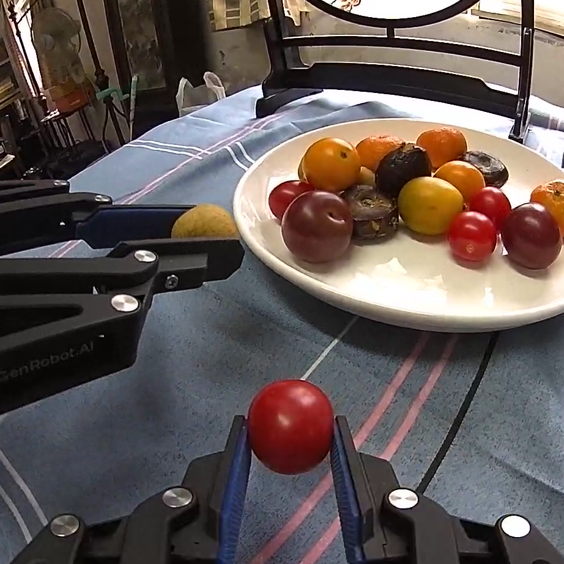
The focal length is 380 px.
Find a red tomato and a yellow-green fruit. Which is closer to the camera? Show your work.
Red tomato: at (290, 416), depth ≈ 11.0 cm
Yellow-green fruit: at (205, 220), depth ≈ 14.4 cm
Comparison: 11.0 < 14.4
Closer: red tomato
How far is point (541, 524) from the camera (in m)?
0.109
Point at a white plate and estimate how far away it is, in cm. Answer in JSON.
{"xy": [405, 281], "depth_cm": 20.0}
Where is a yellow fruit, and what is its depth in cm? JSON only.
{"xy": [429, 204], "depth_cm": 20.3}
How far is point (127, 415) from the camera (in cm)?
17.1
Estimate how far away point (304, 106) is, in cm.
44.9
